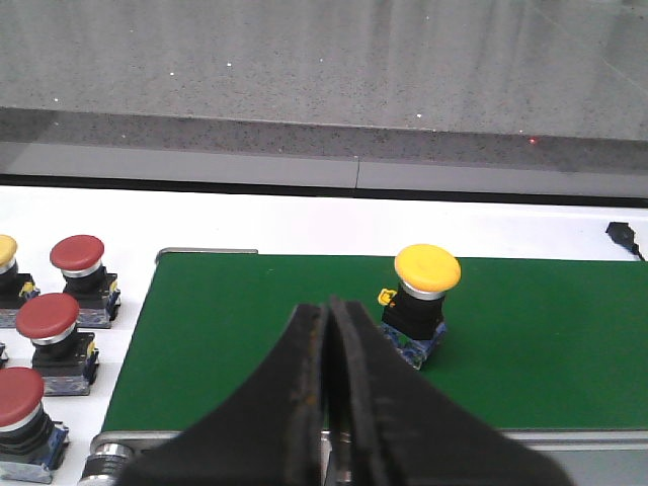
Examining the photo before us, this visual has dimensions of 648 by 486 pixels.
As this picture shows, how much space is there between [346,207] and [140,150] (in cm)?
23.9

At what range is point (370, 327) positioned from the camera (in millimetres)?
96

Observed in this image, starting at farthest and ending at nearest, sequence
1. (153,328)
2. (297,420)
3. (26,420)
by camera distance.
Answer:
(153,328), (26,420), (297,420)

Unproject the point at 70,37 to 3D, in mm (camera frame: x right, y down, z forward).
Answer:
(-344, -249, 681)

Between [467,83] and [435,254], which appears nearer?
[435,254]

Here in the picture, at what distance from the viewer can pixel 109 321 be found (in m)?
0.416

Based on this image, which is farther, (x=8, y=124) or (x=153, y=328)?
(x=8, y=124)

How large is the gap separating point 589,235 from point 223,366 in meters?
0.444

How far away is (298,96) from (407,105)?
128 millimetres

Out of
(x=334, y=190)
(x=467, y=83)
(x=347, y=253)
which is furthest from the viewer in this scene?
(x=467, y=83)

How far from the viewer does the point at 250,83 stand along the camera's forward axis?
1.975 ft

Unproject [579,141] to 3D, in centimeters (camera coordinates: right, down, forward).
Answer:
(27.9, -8.9, 55.1)

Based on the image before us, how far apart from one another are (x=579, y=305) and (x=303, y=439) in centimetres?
37.5

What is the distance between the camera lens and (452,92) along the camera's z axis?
2.037 feet

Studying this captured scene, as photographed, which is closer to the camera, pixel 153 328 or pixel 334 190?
pixel 153 328

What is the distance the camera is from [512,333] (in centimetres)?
35.1

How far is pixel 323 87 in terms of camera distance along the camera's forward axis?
60.9 centimetres

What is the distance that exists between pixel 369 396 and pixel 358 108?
522 mm

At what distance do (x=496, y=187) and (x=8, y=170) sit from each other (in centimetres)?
56.2

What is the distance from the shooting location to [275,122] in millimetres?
529

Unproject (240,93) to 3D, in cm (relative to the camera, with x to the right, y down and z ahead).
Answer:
(-9.8, -14.9, 57.9)

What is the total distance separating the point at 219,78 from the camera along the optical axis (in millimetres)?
609

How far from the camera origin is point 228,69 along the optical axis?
0.635m
